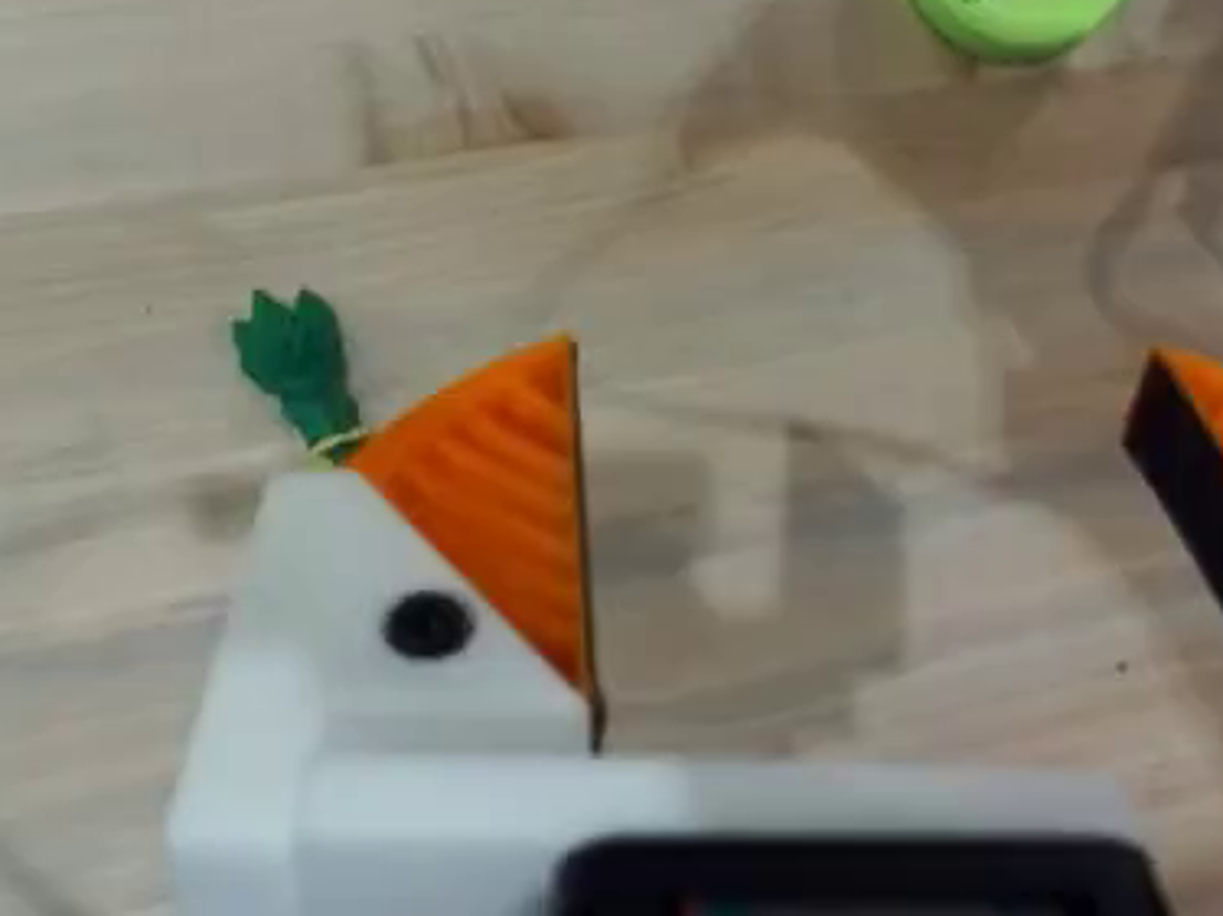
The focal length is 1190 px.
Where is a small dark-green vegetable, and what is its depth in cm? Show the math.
Location: (298, 363)
Edges: (278, 298), (316, 447)
Apparent size = √((316 - 278)² + (447 - 298)²) = 154 px
Actual size ≈ 5.1 cm
Depth = focal length · actual size / apparent size = 1190 · 5.1 / 154 = 39.4 cm
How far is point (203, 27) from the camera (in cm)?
42.1
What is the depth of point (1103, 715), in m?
0.429
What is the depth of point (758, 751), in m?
0.410
